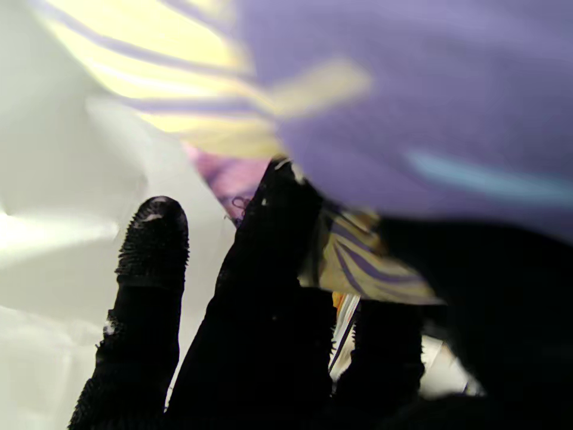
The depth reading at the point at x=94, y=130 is 0.571 metres.
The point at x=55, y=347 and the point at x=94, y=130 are 0.400 metres apart.
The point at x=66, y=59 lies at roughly 0.489 metres from the camera.
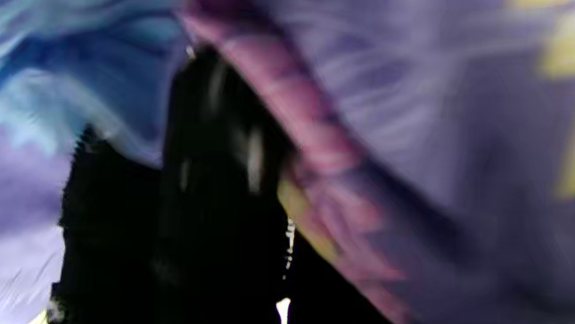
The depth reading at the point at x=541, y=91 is 0.072 metres.
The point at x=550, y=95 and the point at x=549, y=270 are 0.030 metres apart.
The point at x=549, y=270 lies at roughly 0.080 metres from the camera.
